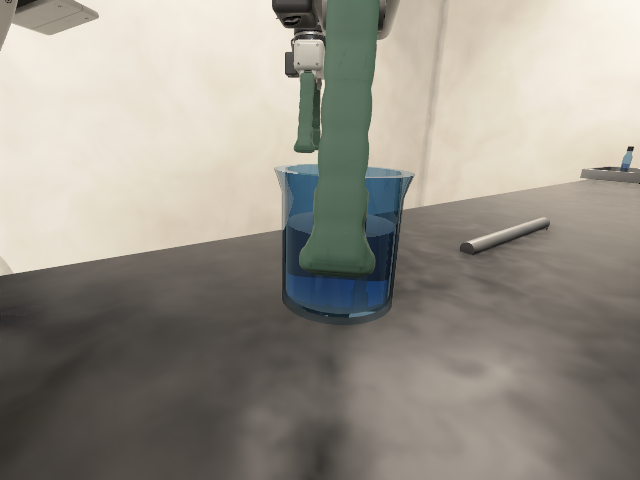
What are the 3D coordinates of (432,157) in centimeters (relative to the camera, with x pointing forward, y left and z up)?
(317.3, -107.5, 78.8)

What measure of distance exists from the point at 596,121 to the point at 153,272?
2882 millimetres

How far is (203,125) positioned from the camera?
185.7cm

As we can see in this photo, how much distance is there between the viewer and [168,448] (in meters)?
0.120

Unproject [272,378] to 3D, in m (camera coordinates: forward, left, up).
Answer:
(0.157, 0.022, -0.065)

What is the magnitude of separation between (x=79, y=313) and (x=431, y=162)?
3.319m

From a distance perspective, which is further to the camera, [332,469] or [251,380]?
[251,380]

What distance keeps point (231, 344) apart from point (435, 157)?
3.290 meters

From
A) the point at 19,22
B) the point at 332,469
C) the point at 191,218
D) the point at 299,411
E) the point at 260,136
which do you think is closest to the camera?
the point at 332,469

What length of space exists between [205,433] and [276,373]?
4.2cm

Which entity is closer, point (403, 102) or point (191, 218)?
point (191, 218)

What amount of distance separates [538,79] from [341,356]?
300.9cm

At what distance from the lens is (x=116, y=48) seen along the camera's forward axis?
153.0 centimetres

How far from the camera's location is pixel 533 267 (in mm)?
313

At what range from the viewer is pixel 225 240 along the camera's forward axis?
1.176 feet

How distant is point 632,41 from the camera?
2019mm

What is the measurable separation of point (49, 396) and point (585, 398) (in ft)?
0.777

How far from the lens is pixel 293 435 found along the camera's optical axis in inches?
5.01

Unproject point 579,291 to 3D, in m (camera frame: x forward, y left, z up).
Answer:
(0.265, -0.207, -0.041)

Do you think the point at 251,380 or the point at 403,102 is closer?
the point at 251,380

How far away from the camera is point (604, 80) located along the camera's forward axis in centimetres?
214.4

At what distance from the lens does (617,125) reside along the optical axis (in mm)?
2130

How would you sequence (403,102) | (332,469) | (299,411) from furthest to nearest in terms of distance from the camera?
(403,102) → (299,411) → (332,469)
